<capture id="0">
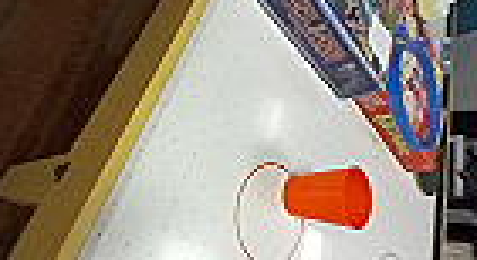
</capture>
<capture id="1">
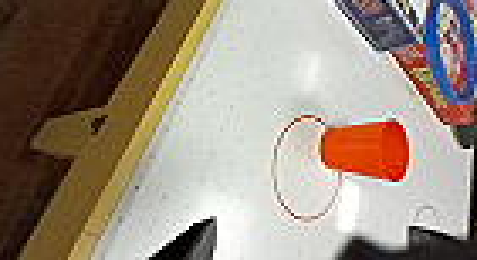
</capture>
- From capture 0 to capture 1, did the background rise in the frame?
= yes
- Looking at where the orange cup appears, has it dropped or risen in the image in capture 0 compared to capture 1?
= dropped
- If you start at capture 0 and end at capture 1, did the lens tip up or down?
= down
